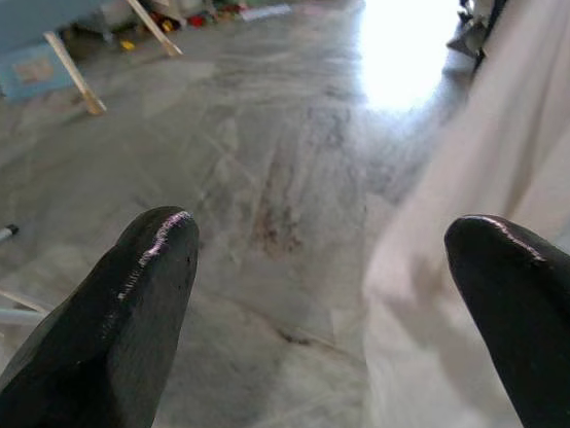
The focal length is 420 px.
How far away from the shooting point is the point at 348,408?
2.699ft

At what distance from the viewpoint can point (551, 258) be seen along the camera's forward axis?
73mm

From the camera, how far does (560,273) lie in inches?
2.72

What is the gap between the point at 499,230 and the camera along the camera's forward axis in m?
0.084

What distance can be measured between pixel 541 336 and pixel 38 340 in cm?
8.1

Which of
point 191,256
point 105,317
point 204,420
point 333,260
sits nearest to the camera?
point 105,317

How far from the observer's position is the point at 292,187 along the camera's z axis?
4.011 feet

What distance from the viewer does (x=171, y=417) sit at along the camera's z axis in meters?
0.822

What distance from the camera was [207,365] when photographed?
876 mm

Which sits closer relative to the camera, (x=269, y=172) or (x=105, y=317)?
(x=105, y=317)

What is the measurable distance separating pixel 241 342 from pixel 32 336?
882mm

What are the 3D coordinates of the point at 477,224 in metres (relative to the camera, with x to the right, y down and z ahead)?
(0.043, 0.002, 0.091)

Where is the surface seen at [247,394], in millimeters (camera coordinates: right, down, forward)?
(-75, 366, 842)

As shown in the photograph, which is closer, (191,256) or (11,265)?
(191,256)

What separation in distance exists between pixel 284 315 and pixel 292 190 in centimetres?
40.5

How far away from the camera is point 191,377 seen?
2.838 ft

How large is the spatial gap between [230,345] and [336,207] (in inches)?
19.05

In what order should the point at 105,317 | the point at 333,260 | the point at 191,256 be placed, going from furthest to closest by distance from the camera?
the point at 333,260 > the point at 191,256 > the point at 105,317

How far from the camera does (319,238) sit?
3.582 ft

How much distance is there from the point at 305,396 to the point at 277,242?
391mm

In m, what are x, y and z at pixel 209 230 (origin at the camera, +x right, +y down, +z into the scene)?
(-0.200, 0.045, 1.116)

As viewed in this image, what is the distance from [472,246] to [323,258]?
964 millimetres

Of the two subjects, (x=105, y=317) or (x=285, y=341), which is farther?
(x=285, y=341)
